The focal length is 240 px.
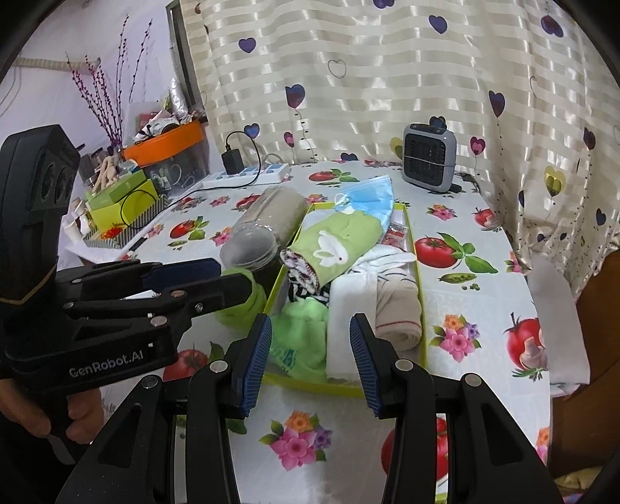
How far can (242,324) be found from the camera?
0.739 ft

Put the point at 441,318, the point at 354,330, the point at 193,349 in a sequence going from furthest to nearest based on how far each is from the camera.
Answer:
the point at 193,349 > the point at 441,318 > the point at 354,330

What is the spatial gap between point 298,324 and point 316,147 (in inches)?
21.28

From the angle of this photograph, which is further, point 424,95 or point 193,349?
point 424,95

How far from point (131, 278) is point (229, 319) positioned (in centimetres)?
11.2

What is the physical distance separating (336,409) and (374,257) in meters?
0.155

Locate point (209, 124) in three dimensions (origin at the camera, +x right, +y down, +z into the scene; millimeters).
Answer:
(-321, -440, 633)

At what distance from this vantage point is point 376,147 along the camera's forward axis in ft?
1.825

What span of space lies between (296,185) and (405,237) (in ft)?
1.029

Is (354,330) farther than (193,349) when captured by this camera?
No

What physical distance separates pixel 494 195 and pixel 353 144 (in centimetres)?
41.3

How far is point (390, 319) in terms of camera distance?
0.187m

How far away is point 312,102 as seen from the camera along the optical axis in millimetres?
499

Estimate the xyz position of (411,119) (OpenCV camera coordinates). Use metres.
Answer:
(0.250, -0.343, 0.467)

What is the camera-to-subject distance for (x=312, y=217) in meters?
0.311

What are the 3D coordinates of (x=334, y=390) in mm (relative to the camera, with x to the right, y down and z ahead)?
(21, 107, 173)

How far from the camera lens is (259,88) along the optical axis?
51.1 centimetres

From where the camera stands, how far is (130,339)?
0.062 meters

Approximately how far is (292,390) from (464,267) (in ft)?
0.845

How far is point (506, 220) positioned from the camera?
0.449 meters

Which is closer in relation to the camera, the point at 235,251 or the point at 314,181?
the point at 235,251

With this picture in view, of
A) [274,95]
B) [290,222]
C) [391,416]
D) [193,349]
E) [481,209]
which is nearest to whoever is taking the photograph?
[391,416]

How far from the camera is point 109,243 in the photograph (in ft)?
1.591
